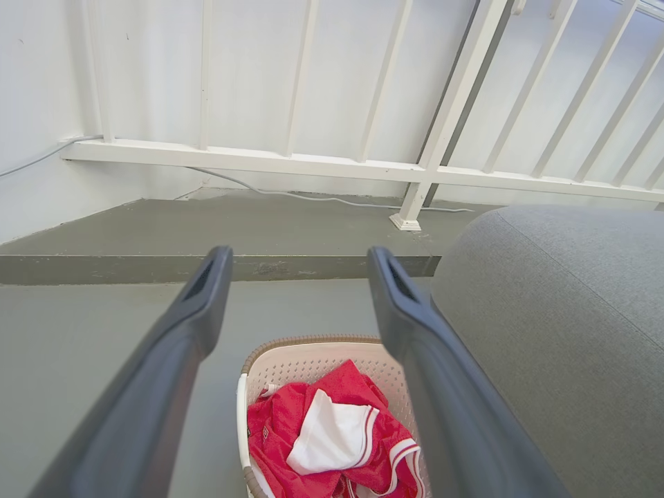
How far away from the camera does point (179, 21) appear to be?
70.3 centimetres

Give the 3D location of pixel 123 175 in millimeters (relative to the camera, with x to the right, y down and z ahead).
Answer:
(-509, -181, 767)

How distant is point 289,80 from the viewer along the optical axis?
0.92 m

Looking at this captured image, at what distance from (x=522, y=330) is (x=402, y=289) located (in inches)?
21.03

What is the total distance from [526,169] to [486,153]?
135 mm

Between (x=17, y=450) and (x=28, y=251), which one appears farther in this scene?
(x=28, y=251)

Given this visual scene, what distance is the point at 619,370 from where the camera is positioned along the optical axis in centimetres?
43.3

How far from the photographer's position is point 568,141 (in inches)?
44.26

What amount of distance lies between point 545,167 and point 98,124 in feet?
3.98

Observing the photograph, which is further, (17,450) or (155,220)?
(155,220)

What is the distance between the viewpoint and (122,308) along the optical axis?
64.1 cm

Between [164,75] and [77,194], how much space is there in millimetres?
342

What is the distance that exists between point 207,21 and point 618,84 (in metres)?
1.18

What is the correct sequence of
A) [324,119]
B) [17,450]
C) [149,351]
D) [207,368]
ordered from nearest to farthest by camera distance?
[149,351]
[17,450]
[207,368]
[324,119]

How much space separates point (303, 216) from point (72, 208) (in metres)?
0.57

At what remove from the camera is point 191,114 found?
0.86 m

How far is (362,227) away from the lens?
3.227 feet

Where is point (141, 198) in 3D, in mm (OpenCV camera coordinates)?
(-507, -136, 846)

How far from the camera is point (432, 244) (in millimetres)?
997

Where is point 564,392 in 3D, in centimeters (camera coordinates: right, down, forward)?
(30.6, 18.9, 48.3)

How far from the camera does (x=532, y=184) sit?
1.09 m

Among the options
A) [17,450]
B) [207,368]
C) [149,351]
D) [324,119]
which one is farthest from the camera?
[324,119]

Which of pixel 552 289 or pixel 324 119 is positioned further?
pixel 324 119
